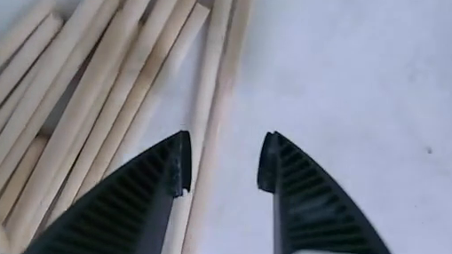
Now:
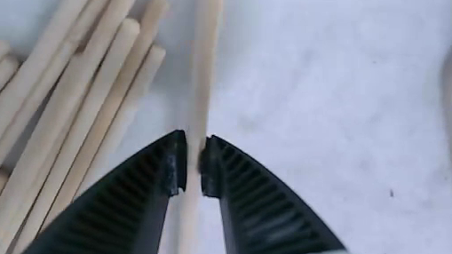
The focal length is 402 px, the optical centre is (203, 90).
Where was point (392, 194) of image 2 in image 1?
[429, 152]
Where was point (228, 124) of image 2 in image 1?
[270, 82]
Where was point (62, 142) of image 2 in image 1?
[103, 103]
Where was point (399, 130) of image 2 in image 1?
[439, 85]
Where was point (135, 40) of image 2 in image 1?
out of view
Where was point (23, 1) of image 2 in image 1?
out of view
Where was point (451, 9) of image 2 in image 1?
out of view
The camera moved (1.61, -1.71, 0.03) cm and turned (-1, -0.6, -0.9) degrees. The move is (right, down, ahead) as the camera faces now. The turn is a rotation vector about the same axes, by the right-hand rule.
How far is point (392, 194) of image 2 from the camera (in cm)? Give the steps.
Match in image 1: (429, 152)
Lens distortion: small
Without the rotation = (429, 152) rotated by (1, 0.6, 0.9) degrees = (433, 149)
Disparity in y = 149 − 194 = -45 px
Pixels from centre = 149 − 90 = 59 px
Depth = (focal length × move down − pixels from centre × move ahead) ÷ disparity = (402 × (-1.71) − 59 × 0.03) ÷ (-45) = (-687.42 − 1.77) ÷ (-45) = -689.19 ÷ (-45) = 15.3 cm
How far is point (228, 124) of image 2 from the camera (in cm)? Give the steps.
Match in image 1: (270, 82)
Lens distortion: small
Without the rotation = (270, 82) rotated by (1, 0.6, 0.9) degrees = (275, 76)
Disparity in y = 76 − 124 = -48 px
Pixels from centre = 76 − 90 = -14 px
Depth = (focal length × move down − pixels from centre × move ahead) ÷ disparity = (402 × (-1.71) − (-14) × 0.03) ÷ (-48) = (-687.42 − (-0.42)) ÷ (-48) = -687 ÷ (-48) = 14.3 cm
